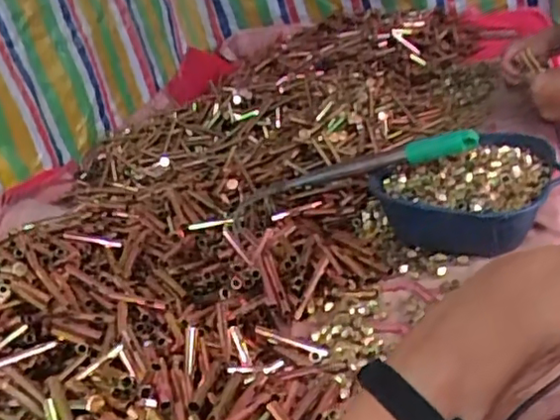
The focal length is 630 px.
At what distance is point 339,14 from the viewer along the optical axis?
6.159 ft

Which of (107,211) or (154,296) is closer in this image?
(154,296)

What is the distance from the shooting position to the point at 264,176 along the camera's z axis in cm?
105.4

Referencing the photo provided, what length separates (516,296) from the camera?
37.9 centimetres

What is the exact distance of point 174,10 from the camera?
1731 millimetres

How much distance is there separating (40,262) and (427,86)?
88.0cm

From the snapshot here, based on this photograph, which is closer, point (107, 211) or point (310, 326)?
point (310, 326)

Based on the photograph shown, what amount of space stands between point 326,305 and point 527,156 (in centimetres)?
32.1

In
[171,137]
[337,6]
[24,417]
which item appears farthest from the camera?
[337,6]

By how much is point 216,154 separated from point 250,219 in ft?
1.291

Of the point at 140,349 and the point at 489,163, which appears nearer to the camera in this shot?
the point at 140,349

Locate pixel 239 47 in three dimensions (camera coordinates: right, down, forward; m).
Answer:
(-0.131, -0.526, 2.037)

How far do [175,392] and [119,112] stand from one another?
3.620ft

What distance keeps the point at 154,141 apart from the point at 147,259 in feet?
1.767

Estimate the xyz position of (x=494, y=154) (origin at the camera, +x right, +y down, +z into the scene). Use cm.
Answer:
(27.7, -7.3, 80.8)

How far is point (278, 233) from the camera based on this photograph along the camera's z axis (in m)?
0.839

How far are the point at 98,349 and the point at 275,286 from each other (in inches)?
8.17

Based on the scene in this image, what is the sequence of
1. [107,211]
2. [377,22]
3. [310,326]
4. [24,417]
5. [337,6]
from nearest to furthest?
[24,417], [310,326], [107,211], [377,22], [337,6]

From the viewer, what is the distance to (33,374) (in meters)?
0.703

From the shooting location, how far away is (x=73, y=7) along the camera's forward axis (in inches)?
53.25

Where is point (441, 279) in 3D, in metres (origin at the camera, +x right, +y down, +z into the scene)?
(0.191, 0.082, 0.738)

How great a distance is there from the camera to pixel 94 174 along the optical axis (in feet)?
4.339

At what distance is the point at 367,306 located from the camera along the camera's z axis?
0.729m
